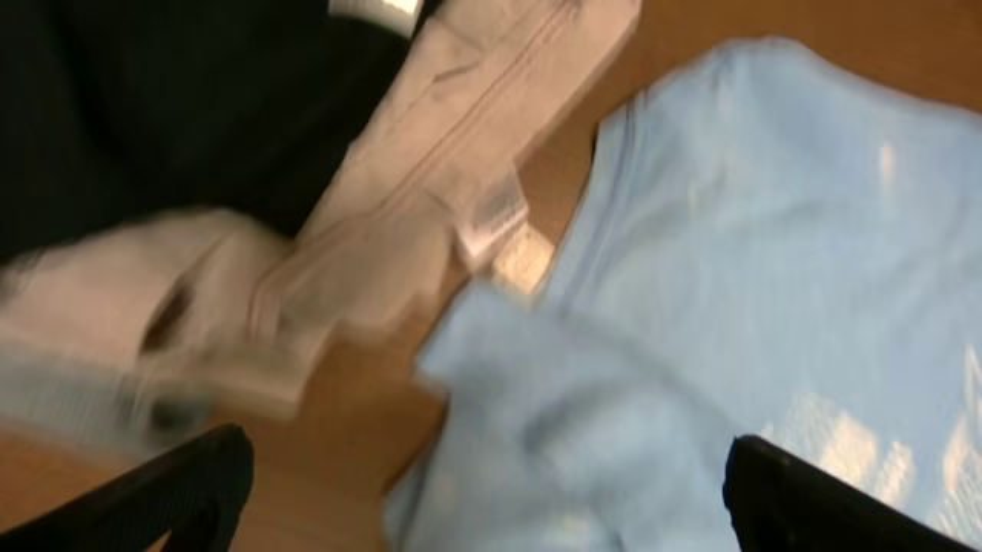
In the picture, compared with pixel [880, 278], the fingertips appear lower.
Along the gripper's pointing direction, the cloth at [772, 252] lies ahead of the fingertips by 6.3 inches.
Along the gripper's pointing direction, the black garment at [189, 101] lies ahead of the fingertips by 2.3 inches.
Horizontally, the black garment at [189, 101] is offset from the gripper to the left.
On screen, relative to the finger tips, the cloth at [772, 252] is higher.
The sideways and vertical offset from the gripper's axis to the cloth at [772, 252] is 5.6 inches right and 1.0 inches down.
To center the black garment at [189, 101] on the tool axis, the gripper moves 3.0 inches left and 2.3 inches up.
